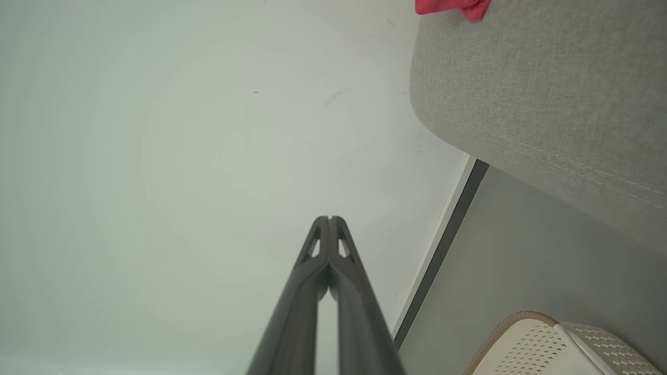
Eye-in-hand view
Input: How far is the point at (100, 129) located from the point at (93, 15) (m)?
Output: 0.216m.
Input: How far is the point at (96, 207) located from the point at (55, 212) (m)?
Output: 0.107m.
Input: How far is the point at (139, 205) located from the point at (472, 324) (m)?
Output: 0.895m.
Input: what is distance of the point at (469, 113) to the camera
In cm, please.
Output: 26.3cm.
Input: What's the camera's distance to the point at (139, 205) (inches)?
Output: 24.3in.
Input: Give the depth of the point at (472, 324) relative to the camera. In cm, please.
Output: 64.8cm.
